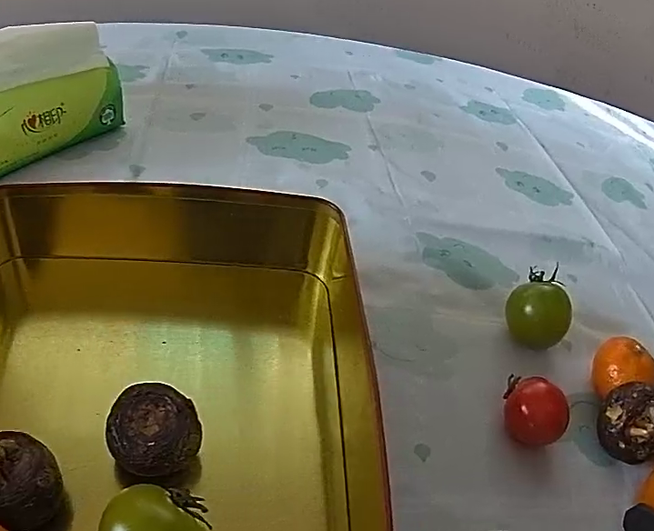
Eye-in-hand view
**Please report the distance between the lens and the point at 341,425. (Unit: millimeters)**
229 mm

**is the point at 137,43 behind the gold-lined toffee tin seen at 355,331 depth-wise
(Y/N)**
Y

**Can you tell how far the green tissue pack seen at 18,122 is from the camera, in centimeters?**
30.7 cm

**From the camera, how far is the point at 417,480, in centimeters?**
21.7 cm

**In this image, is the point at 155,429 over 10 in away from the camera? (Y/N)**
N

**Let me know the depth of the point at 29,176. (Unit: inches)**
12.9 in

